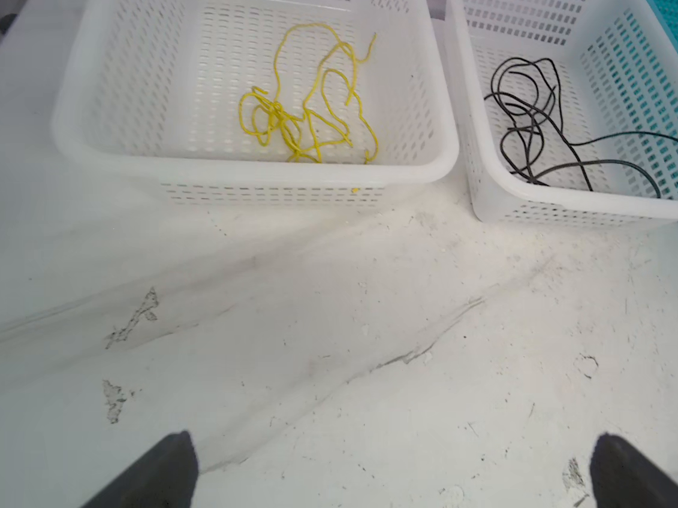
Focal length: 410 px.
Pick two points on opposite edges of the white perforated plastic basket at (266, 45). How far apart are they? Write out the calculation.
Real size ~ 26.0 cm
Opposite edges: (79, 31), (438, 59)
Size in the image = sqrt((438 - 79)**2 + (59 - 31)**2) = 360 px
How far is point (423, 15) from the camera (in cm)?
37.3
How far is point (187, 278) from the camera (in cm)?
32.0
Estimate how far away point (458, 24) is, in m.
0.381
